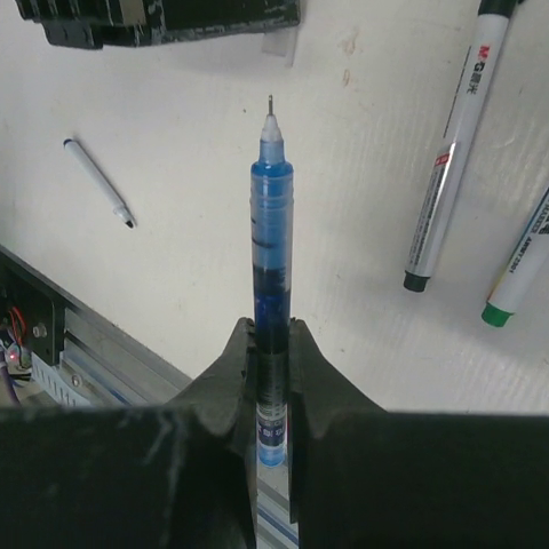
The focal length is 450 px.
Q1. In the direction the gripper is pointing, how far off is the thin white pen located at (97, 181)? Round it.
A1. 16cm.

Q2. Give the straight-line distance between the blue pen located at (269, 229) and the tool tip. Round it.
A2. 6cm.

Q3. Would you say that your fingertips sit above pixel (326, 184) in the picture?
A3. No.

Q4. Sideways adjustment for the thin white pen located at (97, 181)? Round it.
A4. Left 12cm.

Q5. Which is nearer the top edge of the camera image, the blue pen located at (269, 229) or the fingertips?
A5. The blue pen located at (269, 229).

